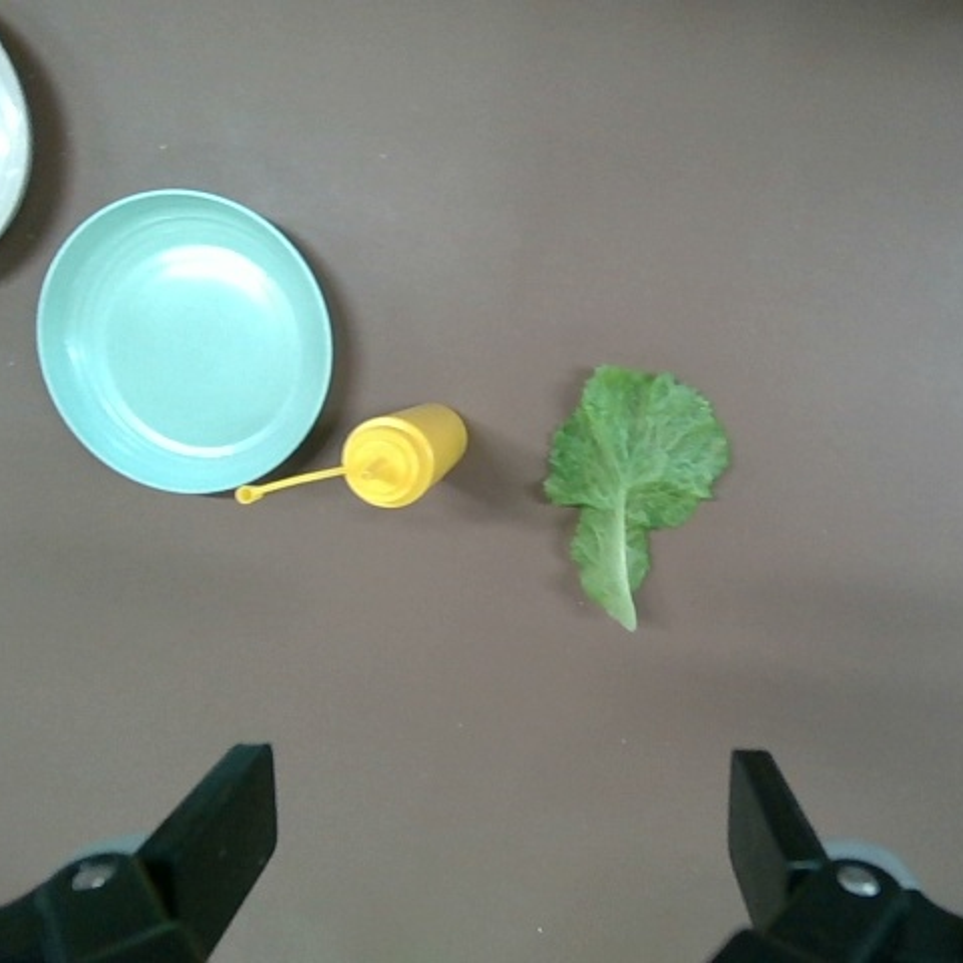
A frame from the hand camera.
Compute the depth of the leaf in camera coordinates.
Options: 517 millimeters | 814 millimeters
Answer: 517 millimeters
in gripper frame, up/down to the leaf?
Options: up 44 millimeters | down 44 millimeters
Answer: up 44 millimeters
is the leaf left of the jaws
Options: Yes | No
Answer: No
